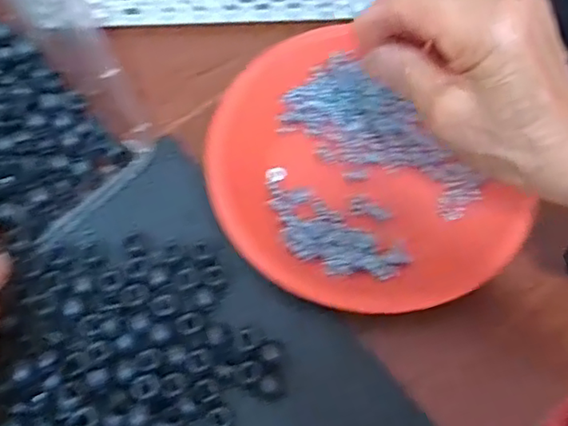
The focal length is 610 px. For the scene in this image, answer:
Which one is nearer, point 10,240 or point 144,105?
point 10,240

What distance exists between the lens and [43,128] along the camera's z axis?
37.1 cm

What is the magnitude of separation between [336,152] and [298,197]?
4.2 centimetres

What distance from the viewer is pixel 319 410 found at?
33.5 centimetres

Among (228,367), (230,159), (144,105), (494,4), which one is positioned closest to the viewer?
(494,4)

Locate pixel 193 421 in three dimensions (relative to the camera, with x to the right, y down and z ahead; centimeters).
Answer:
(-4.7, 10.9, 31.2)

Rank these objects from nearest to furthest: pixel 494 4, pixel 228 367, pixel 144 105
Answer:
1. pixel 494 4
2. pixel 228 367
3. pixel 144 105

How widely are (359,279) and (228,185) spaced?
0.096 m

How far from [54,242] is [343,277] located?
172 mm

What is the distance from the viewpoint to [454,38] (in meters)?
0.246

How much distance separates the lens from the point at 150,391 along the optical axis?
1.010 feet

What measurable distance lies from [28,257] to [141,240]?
0.213ft

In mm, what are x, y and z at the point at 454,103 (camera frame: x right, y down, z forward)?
(71, -45, 253)

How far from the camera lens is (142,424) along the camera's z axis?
0.297 m

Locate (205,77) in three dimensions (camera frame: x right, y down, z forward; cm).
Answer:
(-5.6, -9.5, 43.3)

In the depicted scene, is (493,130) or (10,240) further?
(10,240)

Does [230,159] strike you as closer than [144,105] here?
Yes

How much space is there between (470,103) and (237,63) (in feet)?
0.743

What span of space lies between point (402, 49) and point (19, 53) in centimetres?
23.4

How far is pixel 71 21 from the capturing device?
426 mm

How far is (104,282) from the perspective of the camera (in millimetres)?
345

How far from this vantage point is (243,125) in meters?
0.385

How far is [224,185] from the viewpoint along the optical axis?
1.197ft
